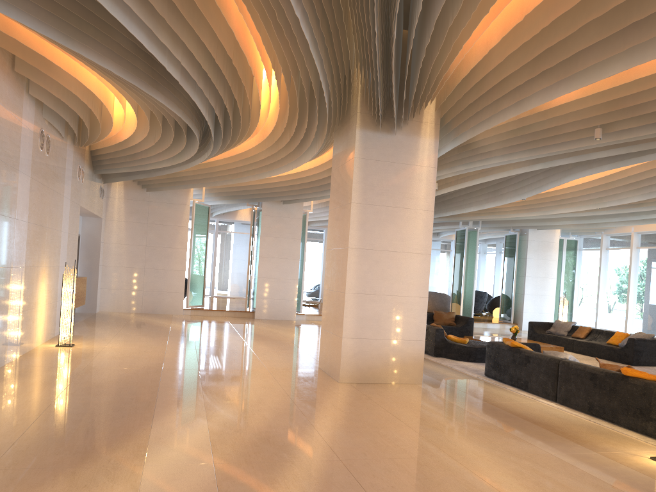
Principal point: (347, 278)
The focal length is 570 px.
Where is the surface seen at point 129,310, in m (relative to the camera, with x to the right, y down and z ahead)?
(-6.29, 0.91, 16.34)

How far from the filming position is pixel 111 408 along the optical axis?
5713mm

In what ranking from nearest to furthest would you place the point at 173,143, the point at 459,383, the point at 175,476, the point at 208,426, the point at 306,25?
the point at 175,476, the point at 306,25, the point at 208,426, the point at 459,383, the point at 173,143

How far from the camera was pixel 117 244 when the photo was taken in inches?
638

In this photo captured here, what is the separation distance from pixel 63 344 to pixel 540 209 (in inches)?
472

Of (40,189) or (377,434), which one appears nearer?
(377,434)

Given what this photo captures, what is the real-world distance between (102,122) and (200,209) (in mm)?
5773

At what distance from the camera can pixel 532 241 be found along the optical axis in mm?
19670

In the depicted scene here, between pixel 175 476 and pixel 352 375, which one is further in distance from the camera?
pixel 352 375

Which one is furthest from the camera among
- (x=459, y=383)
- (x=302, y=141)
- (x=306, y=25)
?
(x=302, y=141)

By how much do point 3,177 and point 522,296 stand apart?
54.2 ft

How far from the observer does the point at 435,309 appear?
21.8 metres

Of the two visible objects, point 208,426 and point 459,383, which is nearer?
point 208,426

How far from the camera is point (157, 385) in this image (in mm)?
6897

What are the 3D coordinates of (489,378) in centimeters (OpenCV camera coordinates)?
(226, 158, 903)

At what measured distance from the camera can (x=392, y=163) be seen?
8.00 metres

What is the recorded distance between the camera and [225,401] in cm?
631

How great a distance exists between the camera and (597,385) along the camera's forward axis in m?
6.68

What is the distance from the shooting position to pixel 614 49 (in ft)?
16.4

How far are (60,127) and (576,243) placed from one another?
17306 mm

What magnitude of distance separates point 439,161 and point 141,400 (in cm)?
695

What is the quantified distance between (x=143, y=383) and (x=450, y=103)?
536 centimetres

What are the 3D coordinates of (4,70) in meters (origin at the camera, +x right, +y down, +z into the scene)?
(-4.10, -2.49, 6.79)
